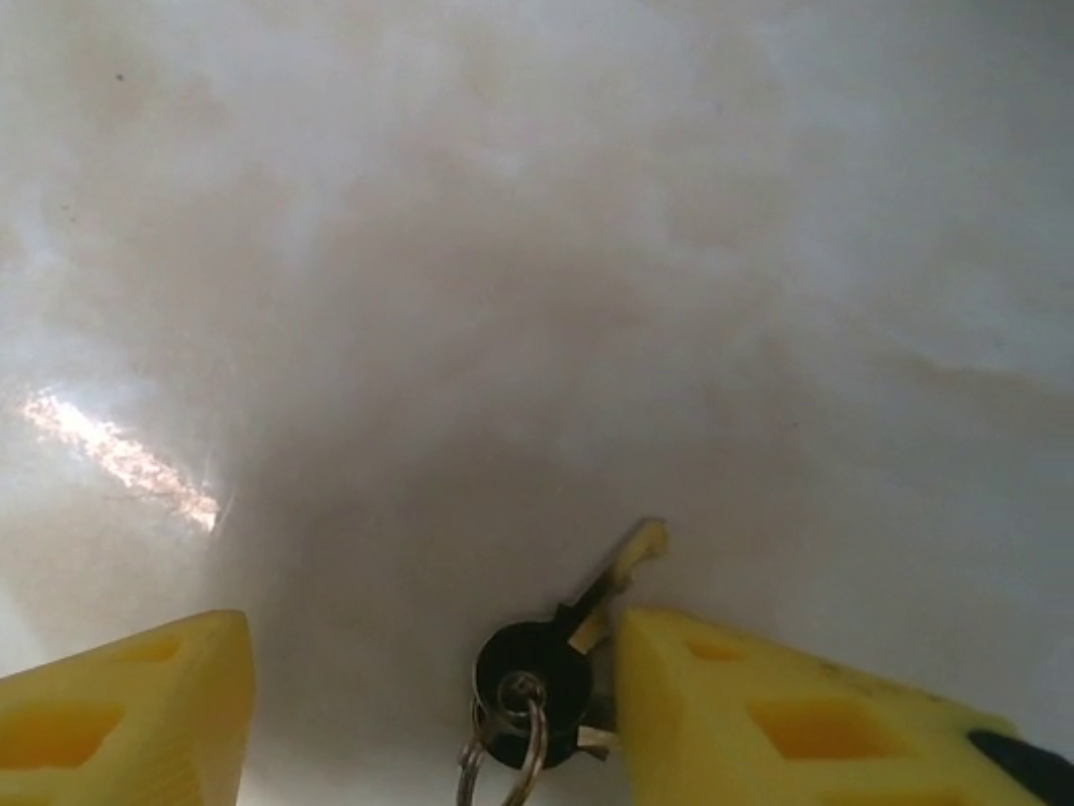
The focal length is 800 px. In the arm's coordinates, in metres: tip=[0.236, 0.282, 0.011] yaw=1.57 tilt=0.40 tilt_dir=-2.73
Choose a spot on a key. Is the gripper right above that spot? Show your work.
Key: at (574, 641)
Spot straight below the gripper: (437, 638)
Gap right in the image ≈ 0.016 m
Gap up in the image ≈ 0.001 m
Image right, in the arm's axes = (cos(yaw), sin(yaw)) = (cos(1.57), sin(1.57)) = (0.001, 1.000)
Image up, in the arm's axes = (-sin(yaw), cos(yaw)) = (-1.000, 0.001)
Move = gap right * image right + gap up * image up = 0.016 * (0.001, 1.000) + 0.001 * (-1.000, 0.001) = (-0.001, 0.016) m
Target = tip + move = (0.236, 0.282) + (-0.001, 0.016) = (0.235, 0.298) m
Distance to move = sqrt((-0.001)^2 + 0.016^2) = 0.016 m
Lined up (within 0.02 m)? 0.016 < 0.02, so yes
